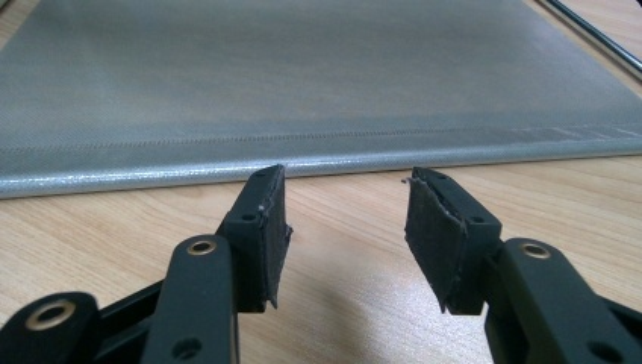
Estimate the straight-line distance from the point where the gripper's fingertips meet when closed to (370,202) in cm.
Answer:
5.0

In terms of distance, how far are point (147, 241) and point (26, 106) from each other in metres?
0.12

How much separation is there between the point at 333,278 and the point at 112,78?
0.579 feet

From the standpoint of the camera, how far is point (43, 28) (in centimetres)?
22.1

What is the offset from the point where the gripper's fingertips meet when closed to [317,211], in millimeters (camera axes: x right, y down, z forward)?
(-10, 7, 41)

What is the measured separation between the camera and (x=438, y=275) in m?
0.08

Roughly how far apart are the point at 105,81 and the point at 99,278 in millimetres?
127

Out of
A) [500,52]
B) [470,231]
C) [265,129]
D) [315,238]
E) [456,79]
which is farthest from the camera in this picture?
[500,52]

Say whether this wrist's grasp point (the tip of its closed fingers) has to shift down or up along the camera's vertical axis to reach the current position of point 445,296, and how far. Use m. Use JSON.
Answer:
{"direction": "down", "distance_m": 0.021}

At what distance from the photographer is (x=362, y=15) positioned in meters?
0.28

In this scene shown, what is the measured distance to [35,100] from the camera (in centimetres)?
17.8

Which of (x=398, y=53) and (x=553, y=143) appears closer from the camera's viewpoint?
(x=553, y=143)

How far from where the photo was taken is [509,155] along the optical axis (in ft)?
0.60

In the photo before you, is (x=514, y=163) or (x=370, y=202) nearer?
(x=370, y=202)

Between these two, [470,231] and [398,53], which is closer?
[470,231]

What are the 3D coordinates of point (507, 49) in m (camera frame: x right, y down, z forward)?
(0.155, -0.110, 0.271)

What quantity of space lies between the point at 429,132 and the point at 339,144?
56 millimetres

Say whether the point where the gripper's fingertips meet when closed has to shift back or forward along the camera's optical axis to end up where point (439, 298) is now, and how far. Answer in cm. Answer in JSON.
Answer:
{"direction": "back", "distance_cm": 3.0}

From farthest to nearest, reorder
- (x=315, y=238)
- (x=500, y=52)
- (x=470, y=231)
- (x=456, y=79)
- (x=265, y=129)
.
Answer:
(x=500, y=52) → (x=456, y=79) → (x=265, y=129) → (x=315, y=238) → (x=470, y=231)

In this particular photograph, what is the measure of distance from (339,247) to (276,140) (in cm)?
7.0

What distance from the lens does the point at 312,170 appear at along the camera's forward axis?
16.6 centimetres

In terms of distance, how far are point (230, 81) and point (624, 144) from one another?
9.71 inches

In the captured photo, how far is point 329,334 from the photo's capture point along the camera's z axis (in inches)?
4.74

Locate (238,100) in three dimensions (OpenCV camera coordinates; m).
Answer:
(-0.049, -0.048, 0.195)

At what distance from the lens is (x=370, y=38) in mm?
258

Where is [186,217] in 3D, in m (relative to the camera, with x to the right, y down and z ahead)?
(-0.058, 0.016, 0.144)

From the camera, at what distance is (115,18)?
238 millimetres
